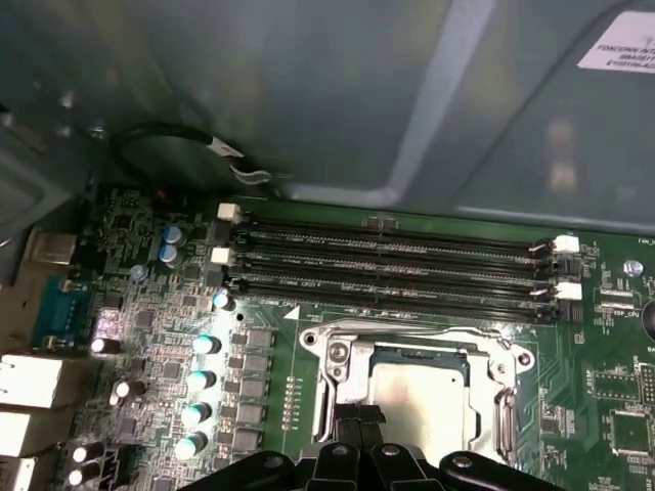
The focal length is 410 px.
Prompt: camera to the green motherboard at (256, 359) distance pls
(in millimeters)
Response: I'd say 170 mm.

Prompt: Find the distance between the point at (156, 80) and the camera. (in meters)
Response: Looks like 0.12 m.

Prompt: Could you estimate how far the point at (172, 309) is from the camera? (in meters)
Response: 0.18 m or so.

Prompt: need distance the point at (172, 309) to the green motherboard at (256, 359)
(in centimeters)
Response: Somewhere around 5 cm.

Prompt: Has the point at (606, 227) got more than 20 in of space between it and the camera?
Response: nope

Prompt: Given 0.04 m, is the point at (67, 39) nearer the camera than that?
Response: nope

